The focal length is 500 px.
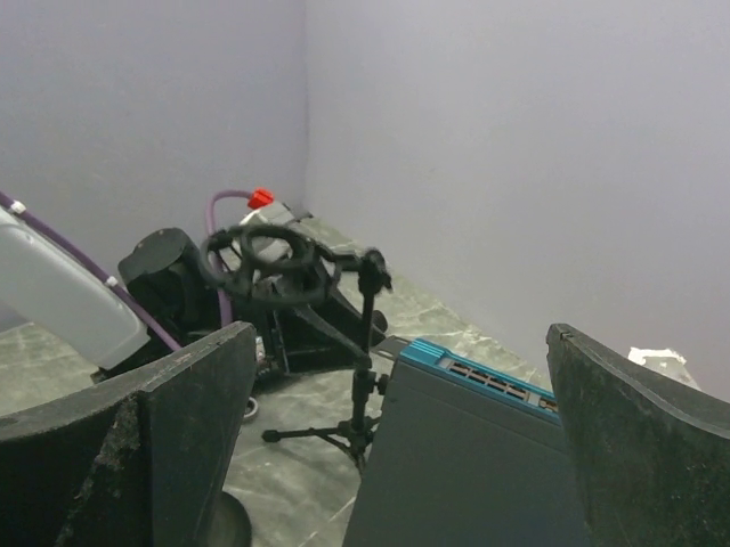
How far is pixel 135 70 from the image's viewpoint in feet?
2.35

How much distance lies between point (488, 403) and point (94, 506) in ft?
0.90

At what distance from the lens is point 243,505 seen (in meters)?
0.55

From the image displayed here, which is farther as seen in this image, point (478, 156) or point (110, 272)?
point (110, 272)

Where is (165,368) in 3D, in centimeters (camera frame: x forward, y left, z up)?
(10.9, 4.1, -2.0)

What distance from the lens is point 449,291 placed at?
81.9 centimetres

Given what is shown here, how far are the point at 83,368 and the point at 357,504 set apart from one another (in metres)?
0.48

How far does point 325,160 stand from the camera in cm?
95.6

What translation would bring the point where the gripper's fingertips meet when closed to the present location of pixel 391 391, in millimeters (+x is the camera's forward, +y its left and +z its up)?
(199, -9, -65)

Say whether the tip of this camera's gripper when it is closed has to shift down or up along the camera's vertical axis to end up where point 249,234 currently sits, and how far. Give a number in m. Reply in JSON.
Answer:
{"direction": "up", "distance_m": 0.048}

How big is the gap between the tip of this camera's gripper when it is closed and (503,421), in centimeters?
20.2

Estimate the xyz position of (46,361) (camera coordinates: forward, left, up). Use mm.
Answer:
(700, 419, -117)

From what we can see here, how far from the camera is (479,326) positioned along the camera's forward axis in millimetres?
793

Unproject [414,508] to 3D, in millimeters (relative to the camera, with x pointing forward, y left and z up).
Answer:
(355, -36, -170)

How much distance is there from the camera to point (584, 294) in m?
0.63

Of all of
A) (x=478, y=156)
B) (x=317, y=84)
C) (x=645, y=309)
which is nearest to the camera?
(x=645, y=309)

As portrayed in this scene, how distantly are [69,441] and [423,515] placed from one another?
32.5 centimetres

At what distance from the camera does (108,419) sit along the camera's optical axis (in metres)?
0.09

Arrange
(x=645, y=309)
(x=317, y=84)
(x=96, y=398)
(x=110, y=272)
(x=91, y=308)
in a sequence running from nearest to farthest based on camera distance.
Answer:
(x=96, y=398), (x=91, y=308), (x=645, y=309), (x=110, y=272), (x=317, y=84)

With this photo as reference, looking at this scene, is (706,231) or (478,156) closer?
(706,231)

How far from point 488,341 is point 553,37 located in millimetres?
441

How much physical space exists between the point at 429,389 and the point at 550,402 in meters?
0.09

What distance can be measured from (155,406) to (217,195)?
0.81 metres

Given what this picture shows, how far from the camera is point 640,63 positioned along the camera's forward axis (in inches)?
19.12

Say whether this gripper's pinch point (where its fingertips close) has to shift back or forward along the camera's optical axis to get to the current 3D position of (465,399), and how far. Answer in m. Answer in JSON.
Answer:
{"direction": "forward", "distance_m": 0.177}

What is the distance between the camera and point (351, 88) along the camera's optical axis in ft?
2.73

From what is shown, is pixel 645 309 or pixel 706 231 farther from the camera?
pixel 645 309
